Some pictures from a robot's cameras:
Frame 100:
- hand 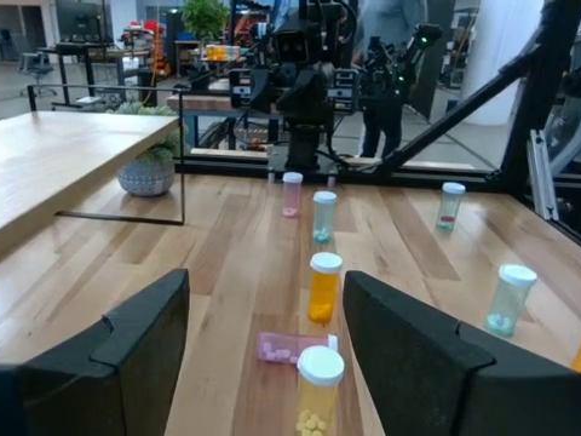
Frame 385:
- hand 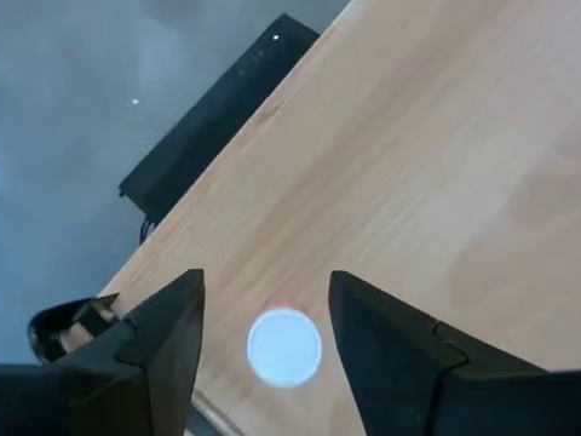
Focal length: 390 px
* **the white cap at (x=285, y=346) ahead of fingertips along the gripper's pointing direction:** 2.3 in
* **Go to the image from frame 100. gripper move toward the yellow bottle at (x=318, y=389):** 1.5 in right, 4.6 in down, 3.5 in forward
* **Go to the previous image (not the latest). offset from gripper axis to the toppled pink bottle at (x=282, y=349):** 1.0 in right, 6.1 in down
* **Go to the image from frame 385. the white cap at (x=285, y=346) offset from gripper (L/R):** 0.5 in right
